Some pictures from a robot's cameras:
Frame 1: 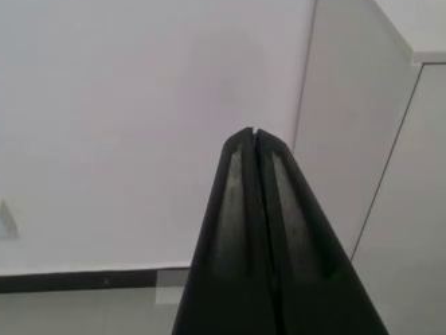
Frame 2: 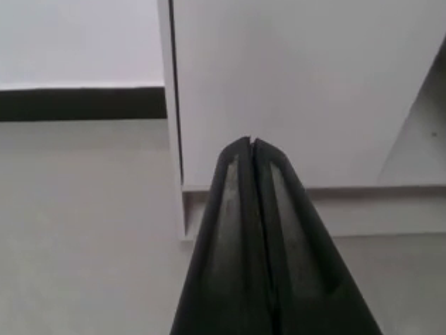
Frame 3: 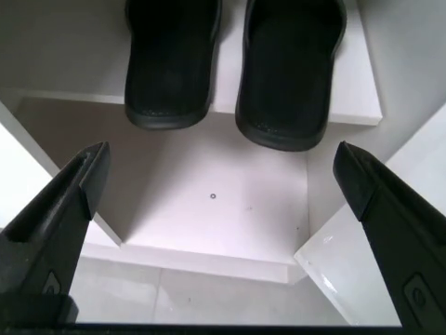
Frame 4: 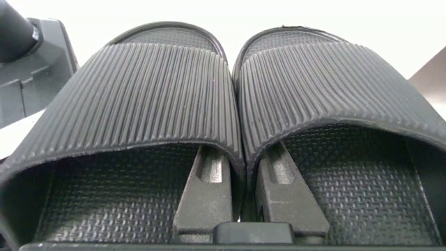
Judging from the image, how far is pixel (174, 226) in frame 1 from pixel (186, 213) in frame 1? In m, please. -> 0.049 m.
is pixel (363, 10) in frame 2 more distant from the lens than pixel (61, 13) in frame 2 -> Nope.
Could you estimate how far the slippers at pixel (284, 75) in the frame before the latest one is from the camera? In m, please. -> 0.261 m.
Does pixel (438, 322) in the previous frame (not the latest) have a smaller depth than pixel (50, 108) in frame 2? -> Yep.
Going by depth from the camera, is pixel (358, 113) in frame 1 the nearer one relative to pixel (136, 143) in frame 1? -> Yep.
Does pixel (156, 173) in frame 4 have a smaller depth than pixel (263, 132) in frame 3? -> Yep.
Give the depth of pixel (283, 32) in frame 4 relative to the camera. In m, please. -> 0.155 m.
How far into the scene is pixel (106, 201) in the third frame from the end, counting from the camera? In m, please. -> 0.772 m.
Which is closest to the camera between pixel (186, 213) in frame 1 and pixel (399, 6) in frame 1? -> Pixel (399, 6) in frame 1.
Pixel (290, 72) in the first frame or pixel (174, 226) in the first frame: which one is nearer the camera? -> Pixel (290, 72) in the first frame.
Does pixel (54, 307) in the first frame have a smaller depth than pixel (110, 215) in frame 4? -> Nope.
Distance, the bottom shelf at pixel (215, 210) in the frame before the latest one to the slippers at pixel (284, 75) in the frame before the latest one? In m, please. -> 0.239 m.
